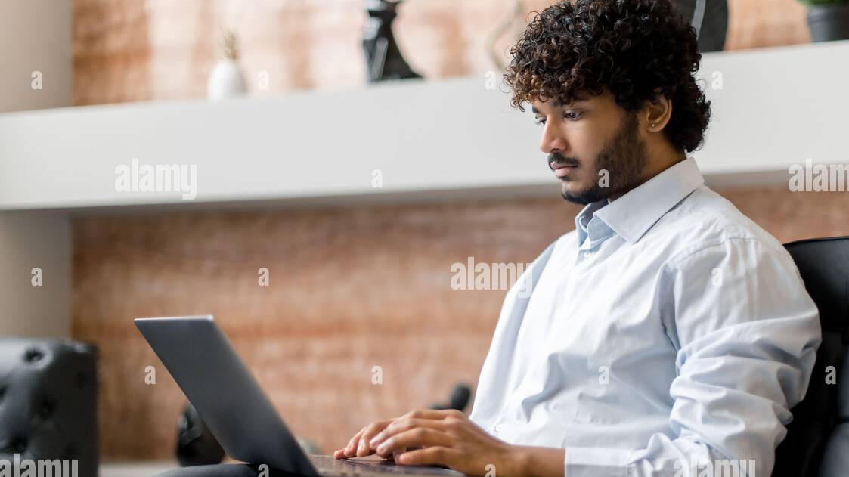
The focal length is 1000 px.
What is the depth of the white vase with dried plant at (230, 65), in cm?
297.5
